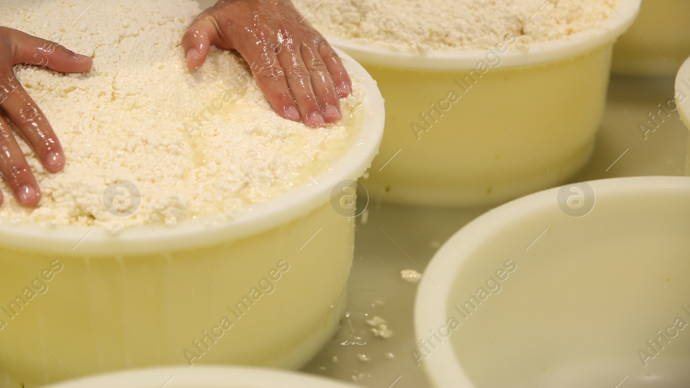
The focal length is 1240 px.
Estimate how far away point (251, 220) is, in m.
1.126
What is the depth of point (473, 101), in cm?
143.1
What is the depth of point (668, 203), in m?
1.167
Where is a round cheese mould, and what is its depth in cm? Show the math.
Position in the image: (490, 109)
Opposite edges: (373, 161), (638, 9)
Size in the image = √((638 - 373)² + (161 - 9)²) = 305 px
True size ≈ 36.0 cm
Depth = focal length × true size / size in the image = 1240 × 36.0 / 305 = 146.4 cm
